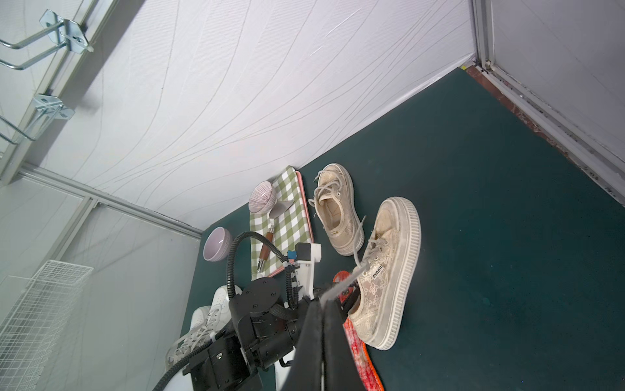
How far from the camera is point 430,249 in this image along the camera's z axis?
0.422m

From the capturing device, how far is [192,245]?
922 millimetres

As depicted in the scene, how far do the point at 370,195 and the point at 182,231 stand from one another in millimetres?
783

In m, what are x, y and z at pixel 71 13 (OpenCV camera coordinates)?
(-0.429, -0.292, 0.383)

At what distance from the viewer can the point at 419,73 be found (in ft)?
1.903

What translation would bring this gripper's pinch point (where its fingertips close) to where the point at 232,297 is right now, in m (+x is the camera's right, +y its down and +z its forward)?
(-0.122, 0.092, 0.224)

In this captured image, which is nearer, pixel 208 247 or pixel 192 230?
pixel 208 247

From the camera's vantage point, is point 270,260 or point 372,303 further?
point 270,260

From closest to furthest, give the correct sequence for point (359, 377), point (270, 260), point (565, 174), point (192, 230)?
point (359, 377) < point (565, 174) < point (270, 260) < point (192, 230)

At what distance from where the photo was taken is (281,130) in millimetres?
652

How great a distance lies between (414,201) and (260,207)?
47.1 centimetres

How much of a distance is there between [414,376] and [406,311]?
88mm

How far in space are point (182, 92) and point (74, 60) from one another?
0.181 m

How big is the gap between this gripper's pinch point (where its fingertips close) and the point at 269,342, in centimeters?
26.6

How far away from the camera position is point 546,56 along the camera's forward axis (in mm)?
372

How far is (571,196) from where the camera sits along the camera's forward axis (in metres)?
0.341

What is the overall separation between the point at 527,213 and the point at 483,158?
0.124 metres

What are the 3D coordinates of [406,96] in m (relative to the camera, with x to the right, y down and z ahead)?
(0.257, -0.253, 0.623)

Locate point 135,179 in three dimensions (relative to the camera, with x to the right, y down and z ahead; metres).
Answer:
(-0.586, -0.039, 0.711)

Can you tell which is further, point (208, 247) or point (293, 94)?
point (208, 247)

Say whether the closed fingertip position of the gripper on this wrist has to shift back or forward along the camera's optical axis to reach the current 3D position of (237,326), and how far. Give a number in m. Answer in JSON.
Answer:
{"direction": "forward", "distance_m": 0.195}

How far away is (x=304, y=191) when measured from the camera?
2.327 feet

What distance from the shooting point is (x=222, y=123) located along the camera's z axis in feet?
1.992

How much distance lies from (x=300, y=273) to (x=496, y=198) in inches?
14.79

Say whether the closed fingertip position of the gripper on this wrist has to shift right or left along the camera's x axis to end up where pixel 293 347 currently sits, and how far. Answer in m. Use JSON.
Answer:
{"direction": "left", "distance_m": 0.034}

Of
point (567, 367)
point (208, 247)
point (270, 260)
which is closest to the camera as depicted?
point (567, 367)

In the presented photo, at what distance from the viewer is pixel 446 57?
0.553 metres
